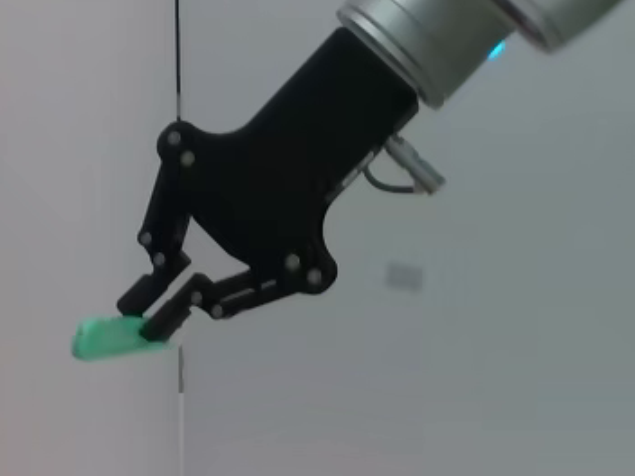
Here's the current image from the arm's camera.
Question: Where along the depth axis is point (352, 204), counting from the camera in meters? Number only.
Answer: 0.893

Question: How far into the scene is point (625, 471), counting from the camera in meters? Number only.
Answer: 0.818

Question: Does point (592, 116) lie beyond 0.4 metres of the camera? True or false?
Answer: True

Question: distance camera point (531, 65)
In meters, please. Number only.
Answer: 0.851

Question: Is point (100, 237) out past 0.35 metres from the camera? True or false?
Answer: True

Question: Along the viewing direction, how far away is point (608, 155) in meters? Number only.
Answer: 0.832

Question: Is the separation between point (190, 433) and the camera under 2 metres? True or false?
Answer: True

